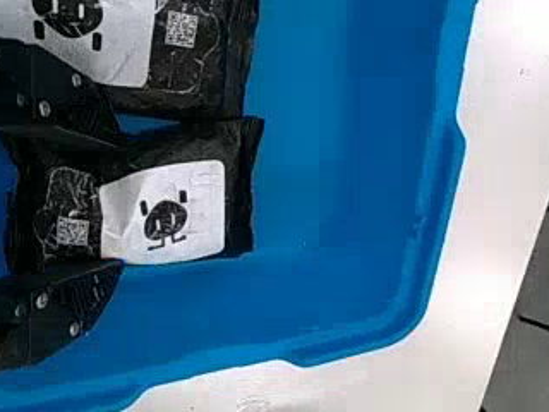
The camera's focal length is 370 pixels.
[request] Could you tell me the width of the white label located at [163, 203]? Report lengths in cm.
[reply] 5.6
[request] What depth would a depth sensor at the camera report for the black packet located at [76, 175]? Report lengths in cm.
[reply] 15.5
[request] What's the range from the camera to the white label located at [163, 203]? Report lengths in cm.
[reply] 16.7
